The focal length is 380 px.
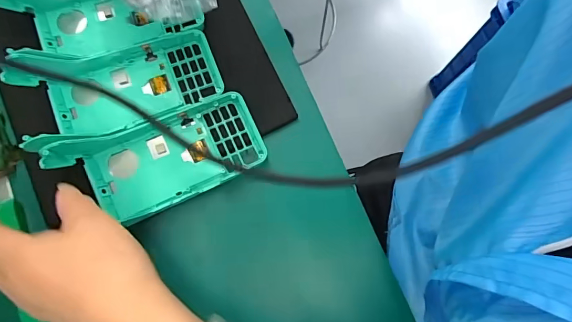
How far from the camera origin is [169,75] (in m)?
0.371

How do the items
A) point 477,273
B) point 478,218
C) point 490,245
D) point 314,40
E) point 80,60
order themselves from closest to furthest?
point 477,273 < point 490,245 < point 478,218 < point 80,60 < point 314,40

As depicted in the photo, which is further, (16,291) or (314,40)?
(314,40)

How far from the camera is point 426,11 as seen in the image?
4.370 feet

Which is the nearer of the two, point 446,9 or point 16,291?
point 16,291

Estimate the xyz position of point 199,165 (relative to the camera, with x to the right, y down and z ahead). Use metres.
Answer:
(-0.080, 0.004, 0.354)

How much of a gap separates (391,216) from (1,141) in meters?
0.373

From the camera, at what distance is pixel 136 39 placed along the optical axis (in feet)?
1.231

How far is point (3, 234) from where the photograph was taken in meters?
0.226

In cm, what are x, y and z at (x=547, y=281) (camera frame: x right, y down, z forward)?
(10.4, 4.8, 15.1)

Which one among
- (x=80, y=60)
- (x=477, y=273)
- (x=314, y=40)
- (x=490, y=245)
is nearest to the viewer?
(x=477, y=273)

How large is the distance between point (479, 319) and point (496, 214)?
63mm

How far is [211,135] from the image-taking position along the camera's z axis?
362 mm

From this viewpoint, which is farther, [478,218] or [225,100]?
[225,100]

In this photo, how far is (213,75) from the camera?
0.372 metres

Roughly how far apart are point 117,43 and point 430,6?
1232 mm

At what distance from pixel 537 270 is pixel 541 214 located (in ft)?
0.166

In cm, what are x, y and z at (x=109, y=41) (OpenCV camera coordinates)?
(-17.5, -11.9, 37.7)

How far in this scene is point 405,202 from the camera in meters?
0.362

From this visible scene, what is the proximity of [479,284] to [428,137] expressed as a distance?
19.2 cm

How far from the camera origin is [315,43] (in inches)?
48.64

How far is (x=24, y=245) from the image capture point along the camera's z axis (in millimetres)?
217

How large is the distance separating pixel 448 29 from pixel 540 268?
142.5 cm
